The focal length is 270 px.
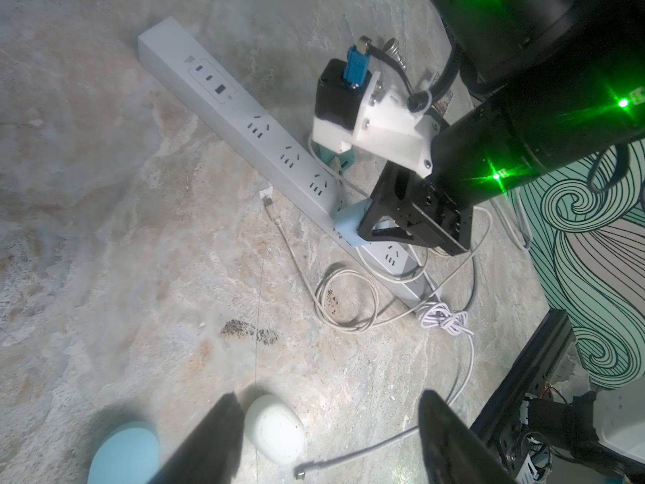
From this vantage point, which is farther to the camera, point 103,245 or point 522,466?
point 522,466

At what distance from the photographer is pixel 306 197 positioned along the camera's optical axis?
12.10 inches

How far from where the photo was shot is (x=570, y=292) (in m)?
0.615

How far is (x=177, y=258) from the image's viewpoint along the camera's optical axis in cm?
25.8

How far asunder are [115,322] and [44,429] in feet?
0.247

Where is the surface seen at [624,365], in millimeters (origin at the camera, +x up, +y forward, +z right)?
(-252, 574, 663)

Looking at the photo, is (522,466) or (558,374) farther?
(558,374)

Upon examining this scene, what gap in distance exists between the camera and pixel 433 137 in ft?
0.644

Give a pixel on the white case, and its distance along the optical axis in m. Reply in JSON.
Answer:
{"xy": [275, 428], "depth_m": 0.243}

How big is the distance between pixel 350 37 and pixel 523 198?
521 millimetres

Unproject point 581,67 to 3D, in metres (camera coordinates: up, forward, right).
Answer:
(0.074, 0.122, 0.118)

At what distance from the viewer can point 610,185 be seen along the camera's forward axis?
0.519 m

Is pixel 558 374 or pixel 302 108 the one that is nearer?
pixel 302 108

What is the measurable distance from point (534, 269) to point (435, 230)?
56.0 cm

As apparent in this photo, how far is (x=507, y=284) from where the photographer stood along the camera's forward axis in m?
0.523

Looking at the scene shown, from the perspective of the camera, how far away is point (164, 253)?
0.832 ft

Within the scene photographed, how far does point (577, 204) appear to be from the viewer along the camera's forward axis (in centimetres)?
56.7

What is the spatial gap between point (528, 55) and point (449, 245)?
117 millimetres
